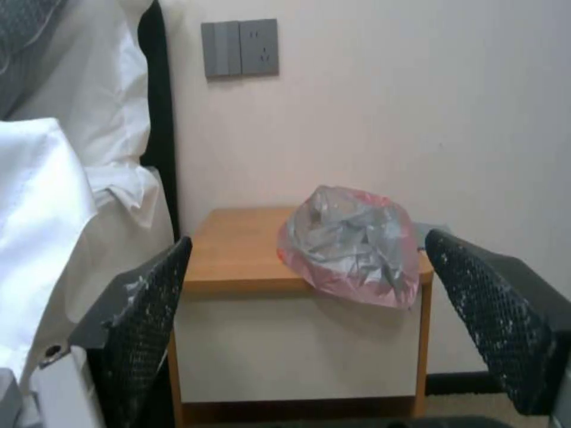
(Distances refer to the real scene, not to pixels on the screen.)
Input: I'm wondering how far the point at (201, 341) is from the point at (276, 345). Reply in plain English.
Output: Somewhere around 11.3cm.
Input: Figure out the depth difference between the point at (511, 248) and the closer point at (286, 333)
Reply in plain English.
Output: 29.2cm, approximately.
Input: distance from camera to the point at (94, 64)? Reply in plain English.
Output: The camera is 51.2cm from the point at (94, 64).
